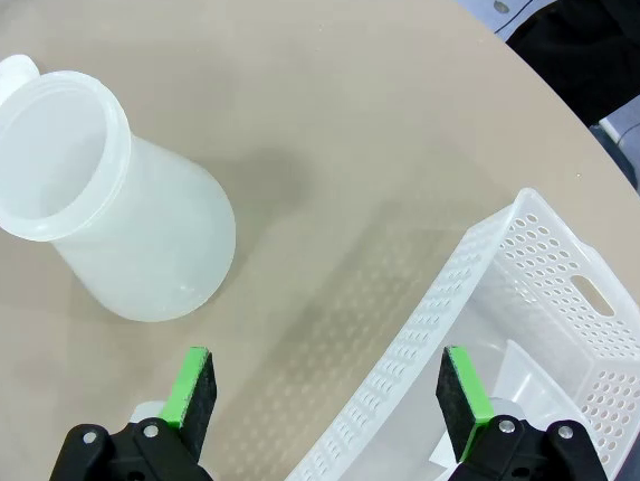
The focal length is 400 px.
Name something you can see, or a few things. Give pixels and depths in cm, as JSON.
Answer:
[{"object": "upright frosted flask", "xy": [104, 190], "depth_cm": 9.2}]

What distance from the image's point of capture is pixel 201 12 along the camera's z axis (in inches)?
10.75

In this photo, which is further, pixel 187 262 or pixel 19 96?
pixel 187 262

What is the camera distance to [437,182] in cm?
28.9

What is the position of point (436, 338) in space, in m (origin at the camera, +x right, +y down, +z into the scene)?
(0.060, 0.050, 0.199)

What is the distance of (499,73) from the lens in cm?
31.6

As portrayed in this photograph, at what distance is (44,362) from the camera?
0.221 metres

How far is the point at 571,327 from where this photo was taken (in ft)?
0.967

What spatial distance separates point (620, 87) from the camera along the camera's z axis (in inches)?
23.13

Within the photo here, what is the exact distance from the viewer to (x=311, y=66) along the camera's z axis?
0.283 meters

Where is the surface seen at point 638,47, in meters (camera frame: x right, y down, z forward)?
(0.560, -0.339, 0.490)

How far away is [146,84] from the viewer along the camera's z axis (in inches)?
10.18

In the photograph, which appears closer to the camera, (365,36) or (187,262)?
(187,262)

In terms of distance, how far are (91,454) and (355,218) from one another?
223mm

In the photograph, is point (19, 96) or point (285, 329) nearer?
point (19, 96)

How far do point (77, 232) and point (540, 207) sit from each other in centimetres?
23.7

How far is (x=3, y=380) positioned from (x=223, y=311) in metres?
0.177

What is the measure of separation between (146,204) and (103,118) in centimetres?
3.6
